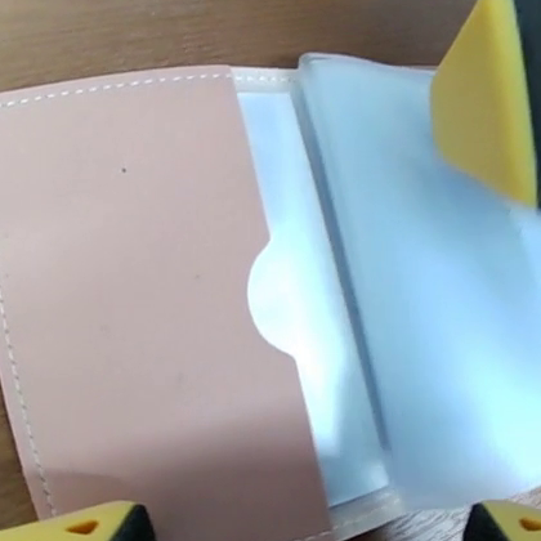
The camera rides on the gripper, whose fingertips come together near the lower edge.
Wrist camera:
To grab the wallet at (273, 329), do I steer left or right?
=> left
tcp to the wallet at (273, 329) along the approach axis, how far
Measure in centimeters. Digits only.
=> 3.3
